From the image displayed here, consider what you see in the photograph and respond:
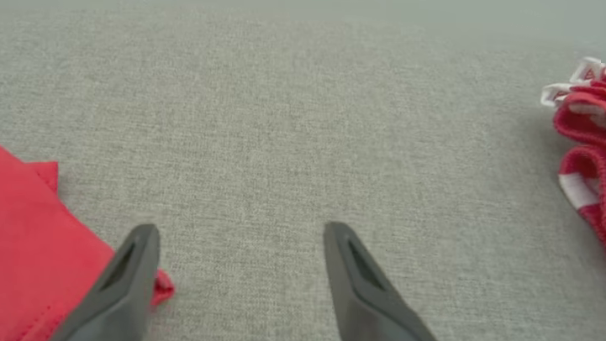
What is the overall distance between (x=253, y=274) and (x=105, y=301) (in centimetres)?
8.6

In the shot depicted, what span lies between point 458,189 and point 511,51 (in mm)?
186

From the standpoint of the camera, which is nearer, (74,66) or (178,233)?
(178,233)

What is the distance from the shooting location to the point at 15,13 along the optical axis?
26.2 cm

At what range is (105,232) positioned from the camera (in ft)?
0.50

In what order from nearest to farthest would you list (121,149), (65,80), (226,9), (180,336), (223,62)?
(180,336)
(121,149)
(65,80)
(223,62)
(226,9)

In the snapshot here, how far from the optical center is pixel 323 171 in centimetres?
20.3

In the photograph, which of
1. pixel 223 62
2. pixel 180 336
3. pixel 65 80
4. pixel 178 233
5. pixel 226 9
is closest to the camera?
pixel 180 336

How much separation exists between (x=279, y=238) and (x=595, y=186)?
0.535 feet

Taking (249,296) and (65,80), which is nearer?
(249,296)

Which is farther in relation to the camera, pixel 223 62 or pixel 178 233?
pixel 223 62

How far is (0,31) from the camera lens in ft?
0.78

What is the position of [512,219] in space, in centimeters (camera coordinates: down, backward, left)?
(2.3, -20.9, -9.5)

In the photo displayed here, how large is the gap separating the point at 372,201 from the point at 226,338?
9.4 centimetres

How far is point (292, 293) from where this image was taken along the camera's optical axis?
15.5 centimetres

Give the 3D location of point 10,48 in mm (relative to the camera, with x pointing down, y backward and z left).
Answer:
(-75, -226, 175)

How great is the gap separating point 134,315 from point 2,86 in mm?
190

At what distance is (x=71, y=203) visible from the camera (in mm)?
158

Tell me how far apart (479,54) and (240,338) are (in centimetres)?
28.4

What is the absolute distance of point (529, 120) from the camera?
276 mm

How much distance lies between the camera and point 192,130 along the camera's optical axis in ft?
0.67

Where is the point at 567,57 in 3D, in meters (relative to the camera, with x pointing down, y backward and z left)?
(-0.087, -0.366, -0.203)

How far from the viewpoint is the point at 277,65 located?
26.4cm
